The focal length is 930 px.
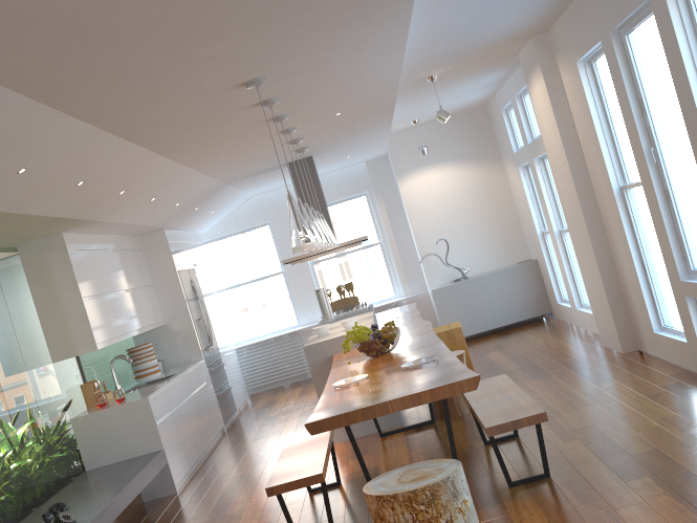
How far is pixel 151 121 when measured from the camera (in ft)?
17.8

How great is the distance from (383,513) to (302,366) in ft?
27.1

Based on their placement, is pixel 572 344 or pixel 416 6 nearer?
pixel 416 6

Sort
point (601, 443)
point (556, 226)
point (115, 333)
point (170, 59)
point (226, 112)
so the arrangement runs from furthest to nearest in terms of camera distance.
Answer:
point (556, 226)
point (115, 333)
point (226, 112)
point (601, 443)
point (170, 59)

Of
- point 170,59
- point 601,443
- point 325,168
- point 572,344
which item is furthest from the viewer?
point 325,168

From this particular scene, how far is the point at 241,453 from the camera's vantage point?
27.1ft

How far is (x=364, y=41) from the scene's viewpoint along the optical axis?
5.12 metres

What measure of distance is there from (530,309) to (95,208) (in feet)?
20.2

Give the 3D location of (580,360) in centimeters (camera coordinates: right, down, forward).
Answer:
(198, 85, 812)

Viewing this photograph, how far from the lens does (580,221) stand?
8012mm

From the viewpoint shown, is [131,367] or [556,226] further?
[556,226]

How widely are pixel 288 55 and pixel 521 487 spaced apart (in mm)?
2579

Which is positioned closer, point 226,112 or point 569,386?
point 226,112

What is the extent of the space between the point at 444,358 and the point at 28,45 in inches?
118

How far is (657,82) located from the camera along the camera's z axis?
5.86 metres

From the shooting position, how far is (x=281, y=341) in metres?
12.3

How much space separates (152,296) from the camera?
31.4ft

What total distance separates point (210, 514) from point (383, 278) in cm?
648

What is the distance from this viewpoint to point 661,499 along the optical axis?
421 cm

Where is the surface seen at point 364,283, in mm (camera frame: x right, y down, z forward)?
(205, 297, 12448)

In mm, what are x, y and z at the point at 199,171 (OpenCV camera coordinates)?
(-1321, -799, 8215)

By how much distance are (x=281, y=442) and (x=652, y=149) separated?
4007mm

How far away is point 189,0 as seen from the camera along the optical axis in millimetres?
3482
